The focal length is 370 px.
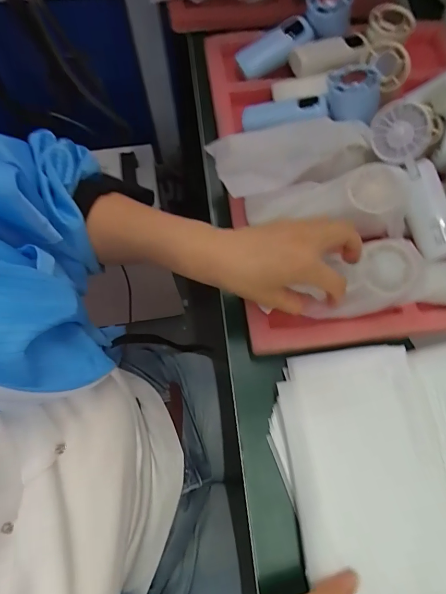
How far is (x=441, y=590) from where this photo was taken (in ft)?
0.86

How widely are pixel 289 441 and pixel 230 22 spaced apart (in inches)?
22.51

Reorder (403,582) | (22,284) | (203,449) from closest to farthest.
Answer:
(22,284) → (403,582) → (203,449)

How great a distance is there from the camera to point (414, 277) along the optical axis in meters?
0.35

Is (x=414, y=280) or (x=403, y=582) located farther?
(x=414, y=280)

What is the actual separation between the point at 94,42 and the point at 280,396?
0.81 m

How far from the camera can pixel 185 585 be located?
408 millimetres

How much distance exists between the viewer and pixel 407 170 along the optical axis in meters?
0.38

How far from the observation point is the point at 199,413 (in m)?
0.50

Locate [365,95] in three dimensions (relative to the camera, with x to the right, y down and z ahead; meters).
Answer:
(0.156, -0.215, 0.413)

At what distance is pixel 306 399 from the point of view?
353 millimetres

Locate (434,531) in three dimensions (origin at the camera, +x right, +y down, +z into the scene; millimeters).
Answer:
(184, 205, 290)

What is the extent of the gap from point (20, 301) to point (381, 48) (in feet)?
1.57

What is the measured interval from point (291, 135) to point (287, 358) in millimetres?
233

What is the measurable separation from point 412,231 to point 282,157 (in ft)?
0.51

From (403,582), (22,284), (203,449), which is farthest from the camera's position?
(203,449)

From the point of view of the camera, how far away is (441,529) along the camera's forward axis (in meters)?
0.29

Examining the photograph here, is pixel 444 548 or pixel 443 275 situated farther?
pixel 443 275

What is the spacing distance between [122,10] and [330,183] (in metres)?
0.63

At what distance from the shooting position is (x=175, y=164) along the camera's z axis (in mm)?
1087

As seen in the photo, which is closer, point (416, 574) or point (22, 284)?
point (22, 284)

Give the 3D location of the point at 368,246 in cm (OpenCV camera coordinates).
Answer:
(14.1, -4.6, 35.2)

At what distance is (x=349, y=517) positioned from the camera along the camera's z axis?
1.023 feet
